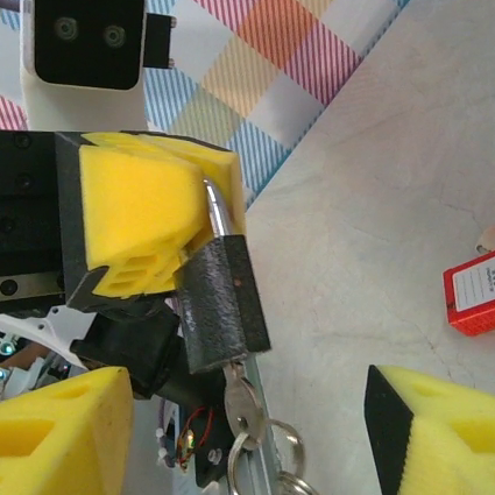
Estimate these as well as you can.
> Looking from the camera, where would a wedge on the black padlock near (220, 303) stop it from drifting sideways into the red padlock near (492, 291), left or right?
right
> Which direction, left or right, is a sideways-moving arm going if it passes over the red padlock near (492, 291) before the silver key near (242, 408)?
left
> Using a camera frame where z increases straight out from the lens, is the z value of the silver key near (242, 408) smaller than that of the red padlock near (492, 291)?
yes
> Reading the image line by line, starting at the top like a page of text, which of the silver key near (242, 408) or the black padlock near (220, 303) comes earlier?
the black padlock
